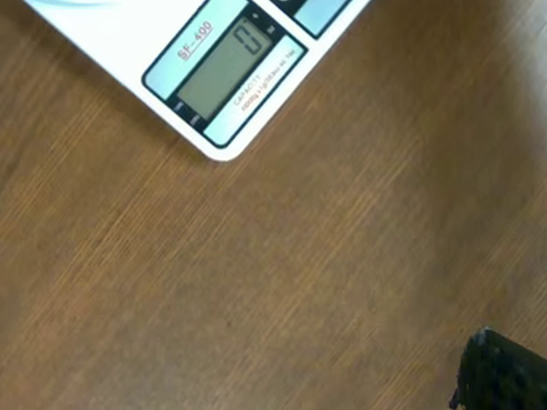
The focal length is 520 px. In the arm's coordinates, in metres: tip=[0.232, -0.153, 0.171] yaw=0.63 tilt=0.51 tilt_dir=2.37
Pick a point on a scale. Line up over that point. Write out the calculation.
Scale: at (205, 10)
Going straight down, the gripper lands at: (254, 252)
Offset right in the picture ≈ -0.025 m
Offset up in the picture ≈ 0.121 m
Picture right, in the arm's axes = (cos(yaw), sin(yaw)) = (cos(0.63), sin(0.63)) = (0.808, 0.589)
Picture up, in the arm's axes = (-sin(yaw), cos(yaw)) = (-0.589, 0.808)
Move = offset right × picture right + offset up × picture up = -0.025 × (0.808, 0.589) + 0.121 × (-0.589, 0.808) = (-0.091, 0.083) m
Goal = tip + move = (0.232, -0.153) + (-0.091, 0.083) = (0.141, -0.070) m
Distance to move = √((-0.091)² + 0.083²) = 0.123 m
Lined up before the move (within 0.02 m)? 0.123 ≥ 0.02, so no
